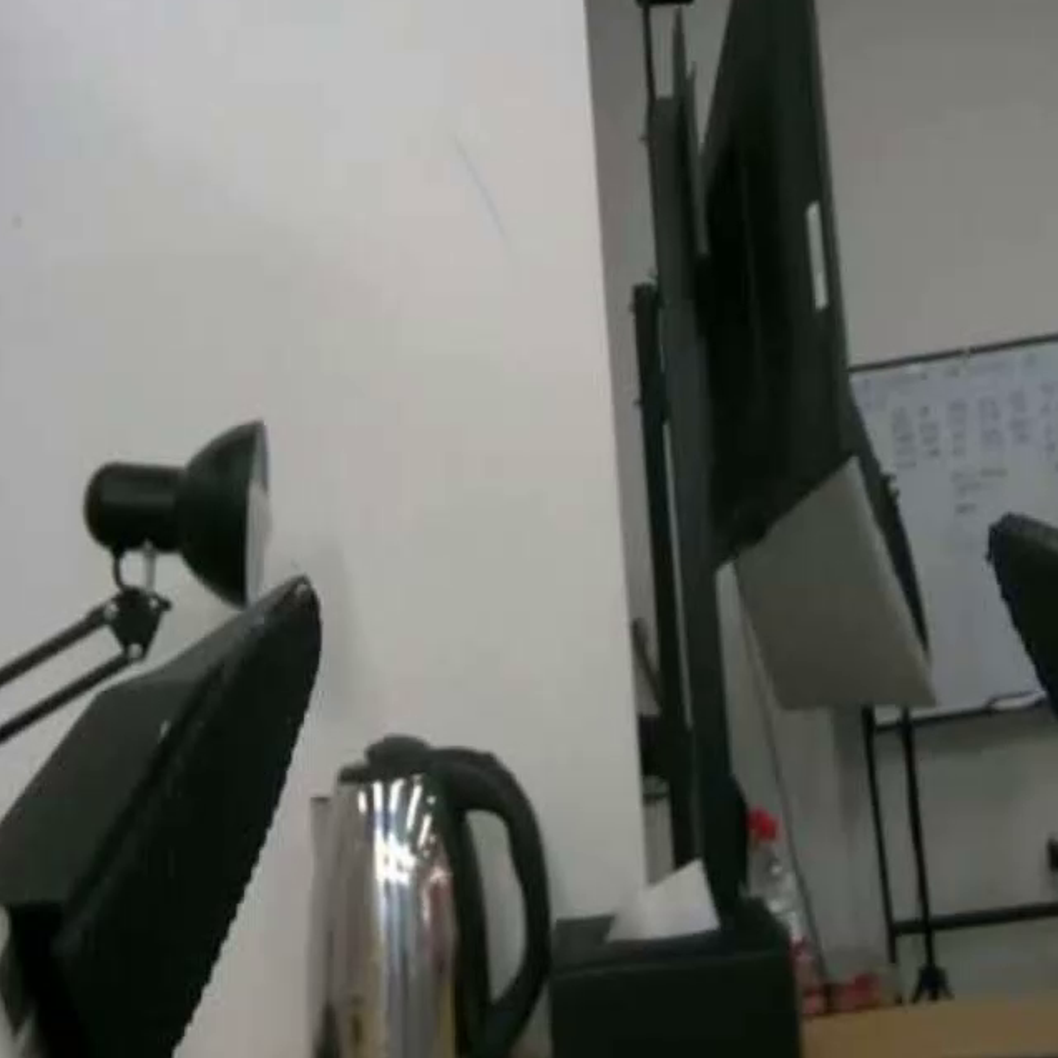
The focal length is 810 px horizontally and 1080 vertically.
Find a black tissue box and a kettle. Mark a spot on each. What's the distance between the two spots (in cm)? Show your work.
Black tissue box: pixel (691, 1012), depth ≈ 67.8 cm
Kettle: pixel (409, 1017), depth ≈ 66.6 cm
Gap across the image ≈ 23.6 cm
Depth gap = 67.8 - 66.6 = 1.2 cm
Total distance = √(gap across the image² + depth gap²) = √(23.6² + 1.2²) = 23.6 cm
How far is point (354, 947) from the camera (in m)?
0.663
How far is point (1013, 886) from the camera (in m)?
2.536
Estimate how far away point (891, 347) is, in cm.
274.8
